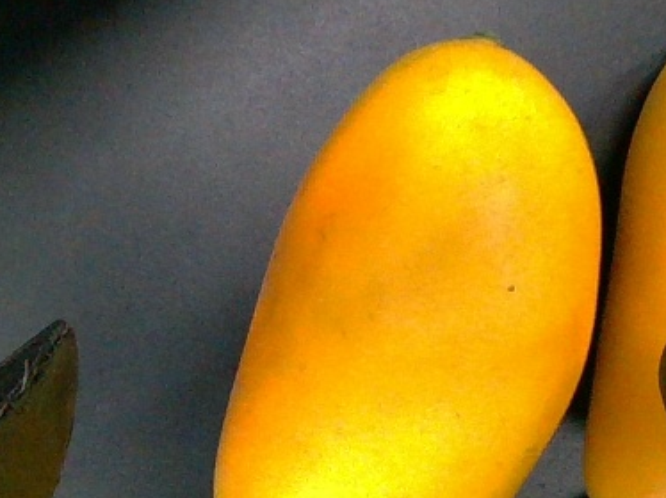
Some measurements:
Is the gap between the camera and the spot at (444, 329) smaller than 200mm?
A. Yes B. No
=> A.
What's the difference between how far the spot at (70, 4) is and how far the spot at (43, 425) is from the camera?
A. 35mm B. 146mm C. 72mm
=> C.
Identify the one closer to the camera: the spot at (545, 153) or the spot at (120, 392).
A. the spot at (545, 153) B. the spot at (120, 392)
=> A.
